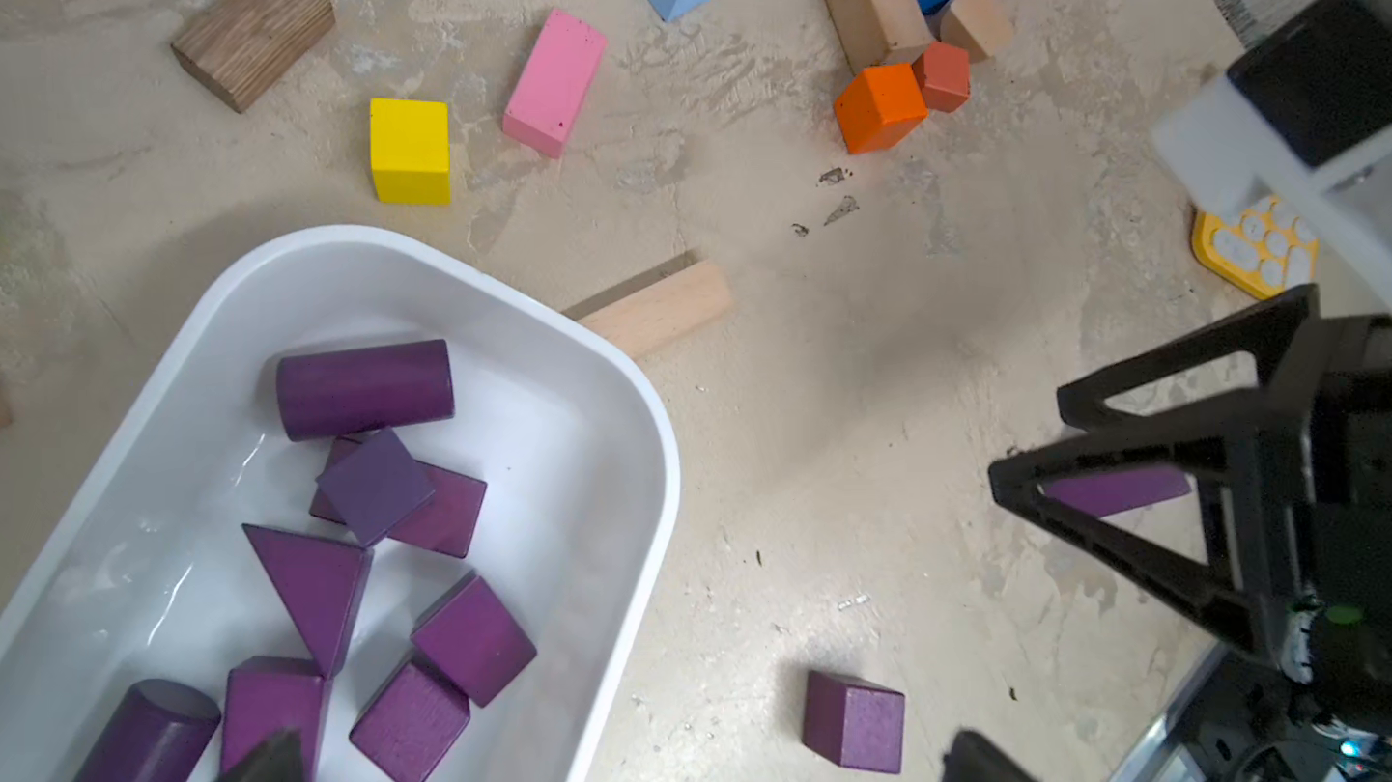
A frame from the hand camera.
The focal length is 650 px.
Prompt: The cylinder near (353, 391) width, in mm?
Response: 28 mm

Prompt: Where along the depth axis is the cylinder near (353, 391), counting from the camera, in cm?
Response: 23.1 cm

